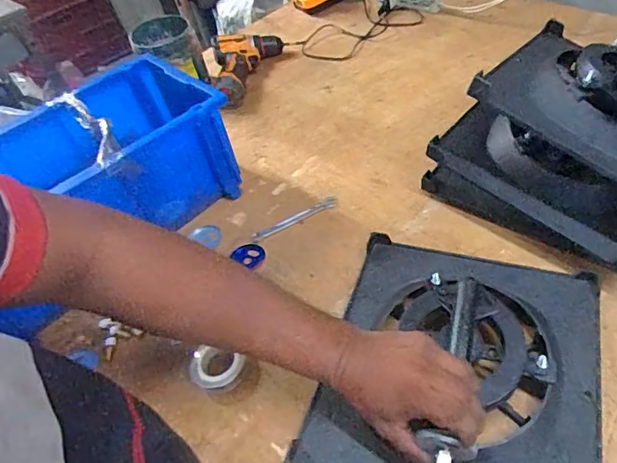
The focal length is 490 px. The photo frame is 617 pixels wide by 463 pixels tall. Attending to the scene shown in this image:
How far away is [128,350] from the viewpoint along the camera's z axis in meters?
0.667

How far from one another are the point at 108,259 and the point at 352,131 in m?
0.564

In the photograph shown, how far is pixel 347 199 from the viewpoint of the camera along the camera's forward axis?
2.495 ft

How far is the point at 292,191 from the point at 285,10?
63.1cm

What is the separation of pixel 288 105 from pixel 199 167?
28.2 centimetres

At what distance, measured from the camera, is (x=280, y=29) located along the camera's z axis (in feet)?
3.861

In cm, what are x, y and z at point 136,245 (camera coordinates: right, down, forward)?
(-12.3, 0.8, 39.3)

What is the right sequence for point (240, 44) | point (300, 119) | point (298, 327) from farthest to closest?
point (240, 44) > point (300, 119) > point (298, 327)

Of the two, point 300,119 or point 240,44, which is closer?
point 300,119

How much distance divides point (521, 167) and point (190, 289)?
43.3 cm

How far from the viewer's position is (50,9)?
2.381 m

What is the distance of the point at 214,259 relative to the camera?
423 millimetres

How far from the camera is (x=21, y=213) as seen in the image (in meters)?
0.344

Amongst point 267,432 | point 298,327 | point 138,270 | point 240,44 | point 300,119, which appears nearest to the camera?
point 138,270

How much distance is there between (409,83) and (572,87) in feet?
1.495

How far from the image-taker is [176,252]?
1.340 ft

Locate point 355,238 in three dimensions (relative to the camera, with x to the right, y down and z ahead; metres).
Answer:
(0.072, 0.008, 0.707)

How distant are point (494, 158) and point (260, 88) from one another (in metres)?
0.545

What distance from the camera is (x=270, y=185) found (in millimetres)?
810

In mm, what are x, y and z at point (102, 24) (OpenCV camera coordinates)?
(-929, -969, 2374)

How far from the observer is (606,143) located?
490 millimetres

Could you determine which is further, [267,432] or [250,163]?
[250,163]
